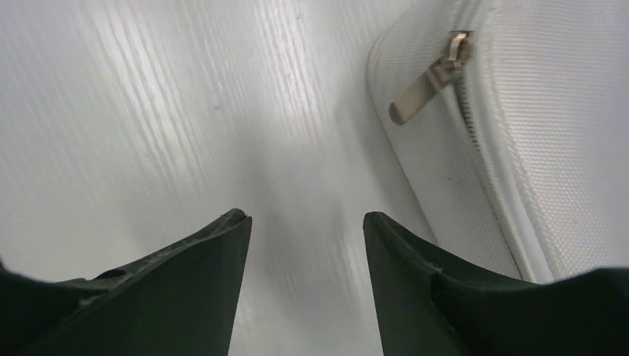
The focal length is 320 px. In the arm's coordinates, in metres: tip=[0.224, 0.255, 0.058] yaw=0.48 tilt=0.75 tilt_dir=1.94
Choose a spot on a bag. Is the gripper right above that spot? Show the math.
Bag: pixel (498, 73)
Where the gripper would land: (299, 195)
Gap right in the image ≈ 0.061 m
Gap up in the image ≈ 0.059 m
Image right, in the arm's axes = (cos(yaw), sin(yaw)) = (cos(0.48), sin(0.48)) = (0.887, 0.462)
Image up, in the arm's axes = (-sin(yaw), cos(yaw)) = (-0.462, 0.887)
Move = gap right · image right + gap up · image up = 0.061 · (0.887, 0.462) + 0.059 · (-0.462, 0.887) = (0.027, 0.081) m
New position = tip + move = (0.224, 0.255) + (0.027, 0.081) = (0.251, 0.336) m
Distance to move = √(0.027² + 0.081²) = 0.085 m
Lined up (within 0.02 m)? 0.085 ≥ 0.02, so no
